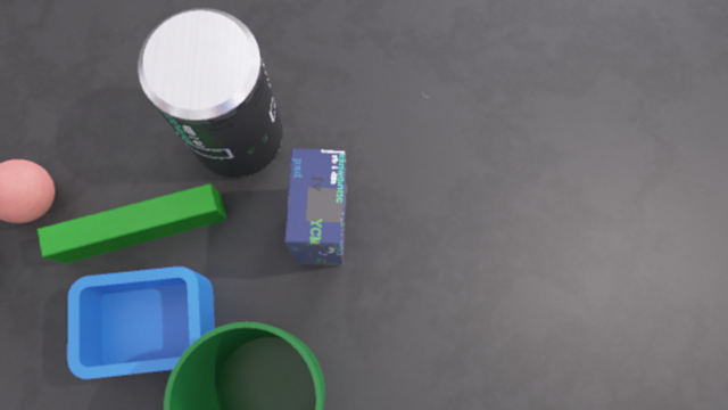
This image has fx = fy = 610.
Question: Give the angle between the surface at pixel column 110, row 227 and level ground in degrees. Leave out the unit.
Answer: 0

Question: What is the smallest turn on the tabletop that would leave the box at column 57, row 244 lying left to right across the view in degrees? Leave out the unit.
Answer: 16

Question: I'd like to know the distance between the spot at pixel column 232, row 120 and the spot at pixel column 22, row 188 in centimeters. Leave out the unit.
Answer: 16

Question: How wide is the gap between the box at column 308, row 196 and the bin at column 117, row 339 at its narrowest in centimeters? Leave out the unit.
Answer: 6

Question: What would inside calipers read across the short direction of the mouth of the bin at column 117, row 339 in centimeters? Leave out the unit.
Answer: 5

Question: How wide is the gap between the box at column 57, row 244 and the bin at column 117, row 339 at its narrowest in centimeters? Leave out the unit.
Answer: 2

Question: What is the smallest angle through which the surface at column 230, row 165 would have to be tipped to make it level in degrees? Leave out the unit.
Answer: 90

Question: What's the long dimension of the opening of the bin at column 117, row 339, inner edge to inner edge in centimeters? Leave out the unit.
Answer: 7

